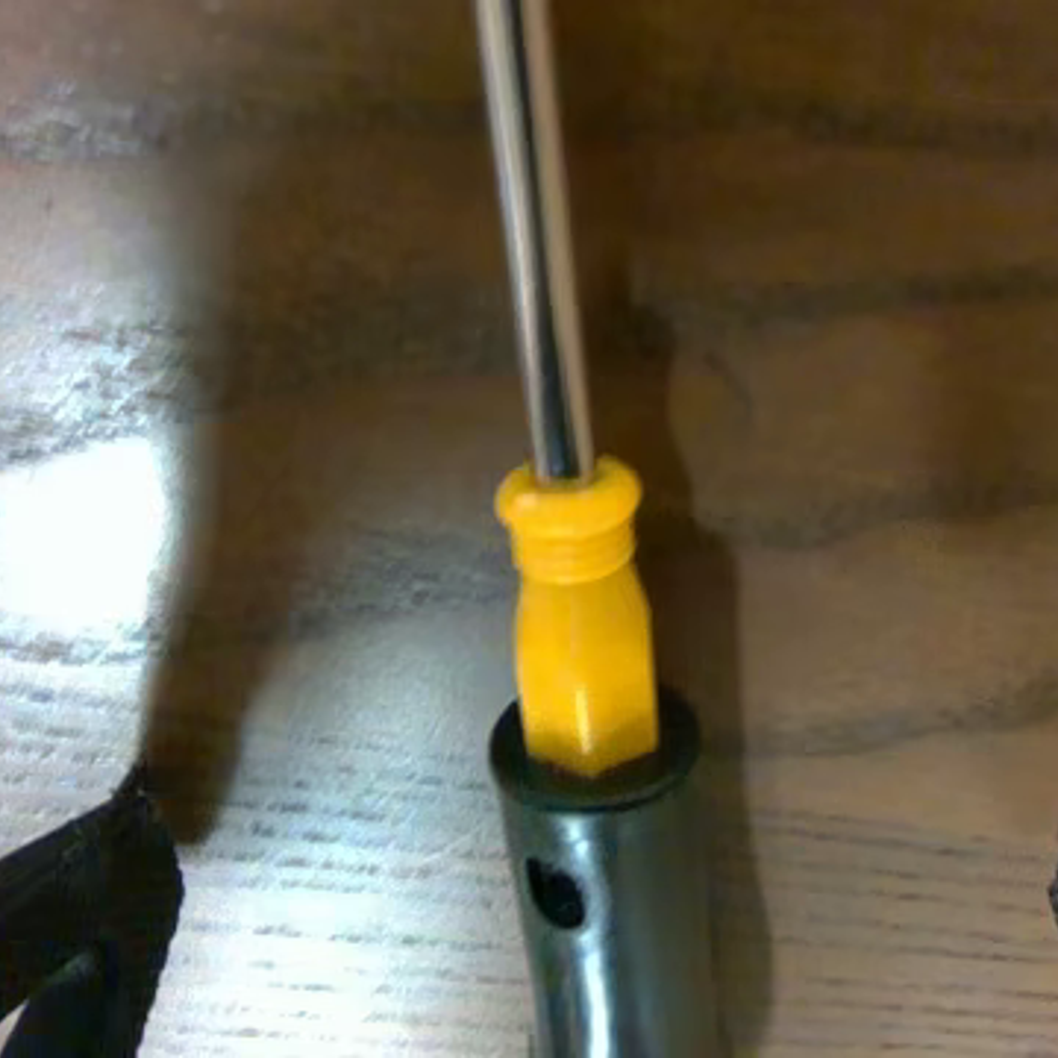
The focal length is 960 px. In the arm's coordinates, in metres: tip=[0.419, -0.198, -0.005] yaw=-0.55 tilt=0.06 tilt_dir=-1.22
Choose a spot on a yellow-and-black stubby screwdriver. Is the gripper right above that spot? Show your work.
Yellow-and-black stubby screwdriver: at (595, 750)
Where the gripper would land: (606, 874)
Gap right in the picture ≈ -0.001 m
Gap up in the picture ≈ 0.021 m
Picture right, in the arm's axes = (cos(yaw), sin(yaw)) = (cos(-0.55), sin(-0.55)) = (0.853, -0.523)
Picture up, in the arm's axes = (-sin(yaw), cos(yaw)) = (0.523, 0.853)
Move = gap right * picture right + gap up * picture up = -0.001 * (0.853, -0.523) + 0.021 * (0.523, 0.853) = (0.010, 0.018) m
Target = tip + move = (0.419, -0.198) + (0.010, 0.018) = (0.429, -0.180) m
Distance to move = sqrt(0.010^2 + 0.018^2) = 0.021 m
Lined up (within 0.02 m)? 0.021 >= 0.02, so no
